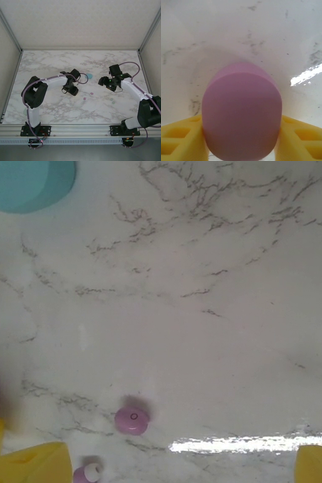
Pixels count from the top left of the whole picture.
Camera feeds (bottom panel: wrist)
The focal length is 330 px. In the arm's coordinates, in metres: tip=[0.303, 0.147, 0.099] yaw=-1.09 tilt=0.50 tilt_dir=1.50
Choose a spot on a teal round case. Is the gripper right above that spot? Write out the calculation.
Teal round case: at (26, 164)
Spot straight below the gripper: (256, 369)
Error right in the picture ≈ -0.119 m
Error up in the picture ≈ 0.106 m
Picture right, in the arm's axes = (cos(yaw), sin(yaw)) = (cos(-1.09), sin(-1.09)) = (0.462, -0.887)
Picture up, in the arm's axes = (-sin(yaw), cos(yaw)) = (0.887, 0.462)
Move = error right × picture right + error up × picture up = -0.119 × (0.462, -0.887) + 0.106 × (0.887, 0.462) = (0.039, 0.155) m
Goal = tip + move = (0.303, 0.147) + (0.039, 0.155) = (0.342, 0.302) m
Length of the move = √(0.039² + 0.155²) = 0.160 m
Lined up (within 0.02 m)? 0.160 ≥ 0.02, so no
